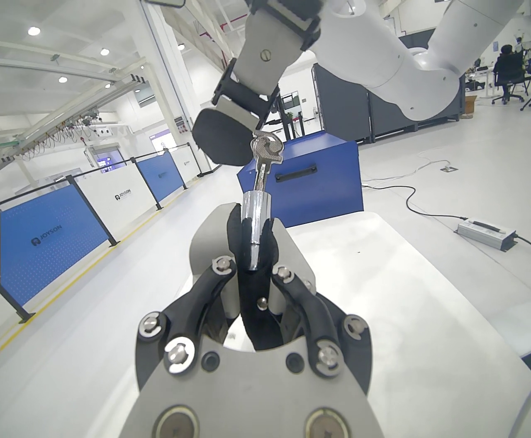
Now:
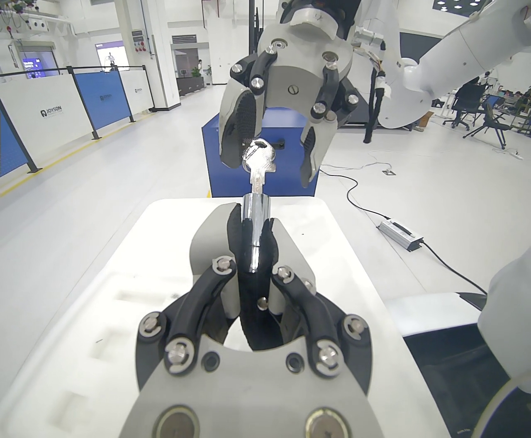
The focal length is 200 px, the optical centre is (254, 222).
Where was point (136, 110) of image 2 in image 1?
[187, 179]
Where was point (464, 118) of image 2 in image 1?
[513, 91]
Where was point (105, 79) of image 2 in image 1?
[160, 161]
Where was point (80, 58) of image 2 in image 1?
[140, 149]
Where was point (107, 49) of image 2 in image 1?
[158, 138]
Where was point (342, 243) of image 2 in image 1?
[409, 253]
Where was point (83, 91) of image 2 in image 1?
[145, 173]
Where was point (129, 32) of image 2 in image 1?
[172, 120]
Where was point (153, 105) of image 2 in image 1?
[200, 171]
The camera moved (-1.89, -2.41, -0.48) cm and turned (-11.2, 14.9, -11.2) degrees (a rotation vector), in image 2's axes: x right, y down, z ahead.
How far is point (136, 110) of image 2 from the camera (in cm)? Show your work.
Match in image 1: (187, 179)
Lens distortion: small
With the camera's turn undone = (187, 179) rotated by (11.2, -14.9, 11.2) degrees = (131, 105)
Shift in x = 131 - 136 = -5 px, too small to triangulate
Estimated depth: about 459.8 cm
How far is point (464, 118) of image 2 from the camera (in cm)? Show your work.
Match in image 1: (513, 91)
Lens distortion: too large to triangulate
Estimated depth: about 445.1 cm
